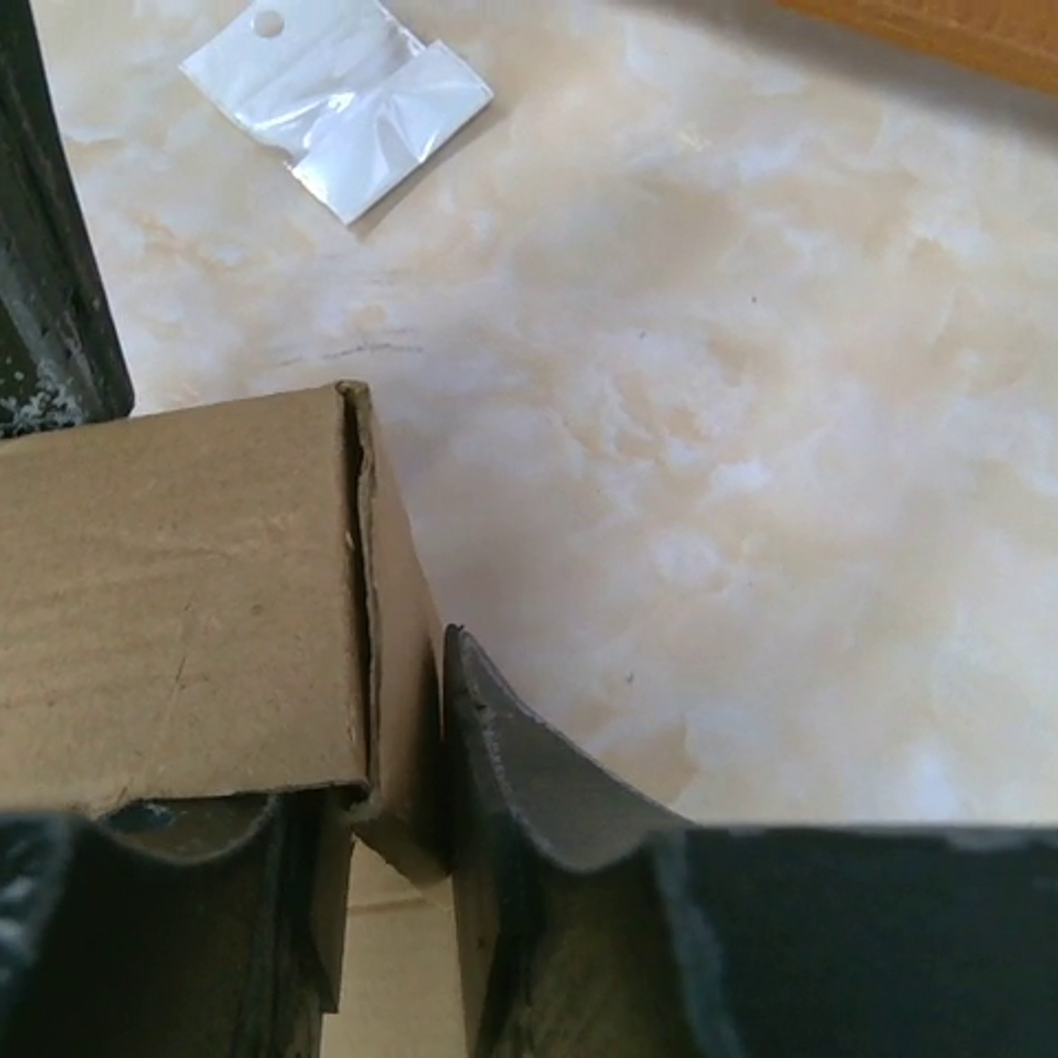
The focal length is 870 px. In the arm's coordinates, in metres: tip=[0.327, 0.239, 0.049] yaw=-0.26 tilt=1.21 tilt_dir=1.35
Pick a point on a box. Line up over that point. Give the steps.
Box: pixel (95, 618)
Spot straight below the gripper: (403, 653)
Error right in the picture ≈ -0.026 m
Error up in the picture ≈ -0.008 m, after correcting for the viewing angle (in raw pixels, the point is above the landing spot)
Picture right, in the arm's axes = (cos(yaw), sin(yaw)) = (cos(-0.26), sin(-0.26)) = (0.966, -0.257)
Picture up, in the arm's axes = (-sin(yaw), cos(yaw)) = (0.257, 0.966)
Move = error right × picture right + error up × picture up = -0.026 × (0.966, -0.257) + (-0.008) × (0.257, 0.966) = (-0.027, -0.001) m
Target = tip + move = (0.327, 0.239) + (-0.027, -0.001) = (0.300, 0.238) m
Distance to move = √((-0.027)² + (-0.001)²) = 0.027 m
Lined up to begin with (within 0.02 m)? 0.027 ≥ 0.02, so no
